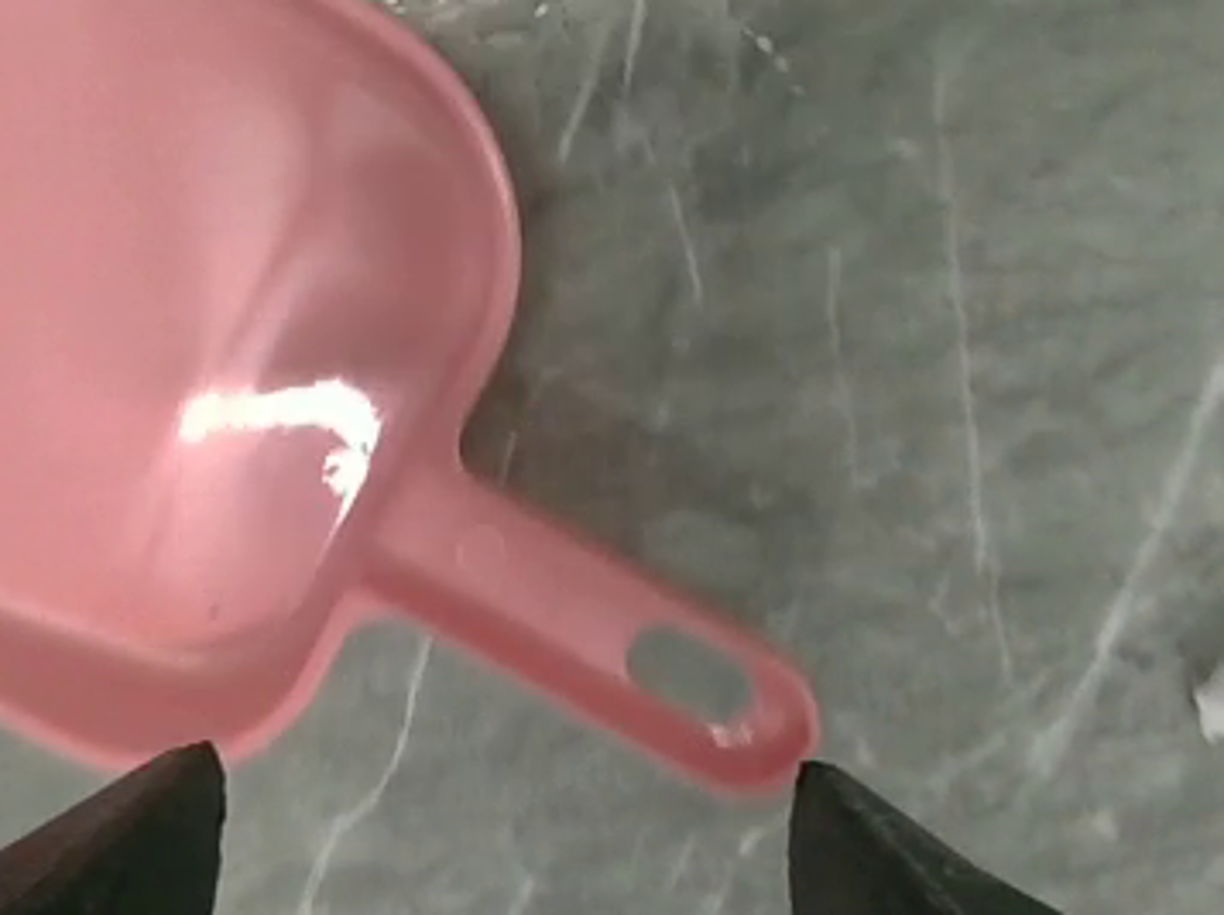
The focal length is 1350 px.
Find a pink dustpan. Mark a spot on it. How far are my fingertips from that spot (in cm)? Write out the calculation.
Where the fingertips would meet: pixel (504, 788), depth ≈ 14.9 cm
Pink dustpan: pixel (108, 320), depth ≈ 23.7 cm
Ahead = object depth − fingertip depth = 23.7 − 14.9 = 8.8 cm
Right of the fingertips ≈ -7.4 cm
Down from the fingertips ≈ -7.2 cm
Straight-line distance = √(ahead² + right² + down²) = √(8.8² + (-7.4)² + (-7.2)²) = 13.6 cm
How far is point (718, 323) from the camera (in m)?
0.245
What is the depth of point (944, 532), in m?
0.263
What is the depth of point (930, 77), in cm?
22.9
